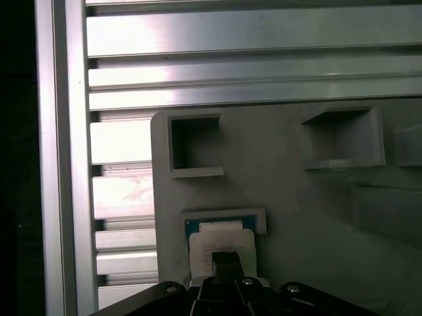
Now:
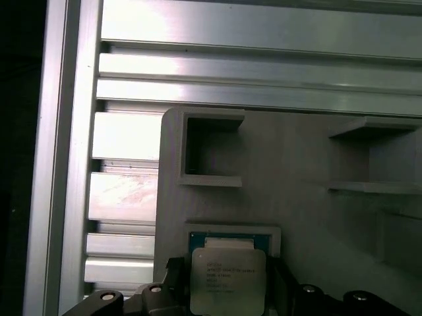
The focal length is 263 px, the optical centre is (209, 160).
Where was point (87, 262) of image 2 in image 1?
[98, 257]
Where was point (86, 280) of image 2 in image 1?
[98, 273]
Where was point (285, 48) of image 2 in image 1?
[255, 47]
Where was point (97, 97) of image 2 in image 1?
[90, 109]
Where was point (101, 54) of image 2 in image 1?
[89, 70]
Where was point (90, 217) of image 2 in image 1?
[96, 217]
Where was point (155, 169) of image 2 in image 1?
[149, 168]
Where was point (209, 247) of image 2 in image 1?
[203, 232]
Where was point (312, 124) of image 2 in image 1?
[285, 113]
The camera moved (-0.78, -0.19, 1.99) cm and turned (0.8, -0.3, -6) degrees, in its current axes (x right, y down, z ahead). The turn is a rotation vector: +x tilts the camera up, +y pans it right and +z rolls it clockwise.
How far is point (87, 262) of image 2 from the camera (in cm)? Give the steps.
Match in image 1: (98, 257)
Lens distortion: small
Corrected for the turn = (98, 257) rotated by (-0.8, 0.3, 6) degrees = (89, 249)
Disparity in y = 249 - 262 = -13 px
Pixels from centre = 249 - 160 = 89 px
Depth = (focal length * move down - pixels from centre * move ahead) / disparity = (263 * (-0.19) - 89 * 1.99) / (-13) = (-49.97 - 177.11) / (-13) = -227.08 / (-13) = 17.5 cm
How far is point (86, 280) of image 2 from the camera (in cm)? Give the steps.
Match in image 1: (98, 273)
Lens distortion: small
Corrected for the turn = (98, 273) rotated by (-0.8, 0.3, 6) degrees = (88, 265)
Disparity in y = 265 - 280 = -15 px
Pixels from centre = 265 - 160 = 105 px
Depth = (focal length * move down - pixels from centre * move ahead) / disparity = (263 * (-0.19) - 105 * 1.99) / (-15) = (-49.97 - 208.95) / (-15) = -258.92 / (-15) = 17.3 cm
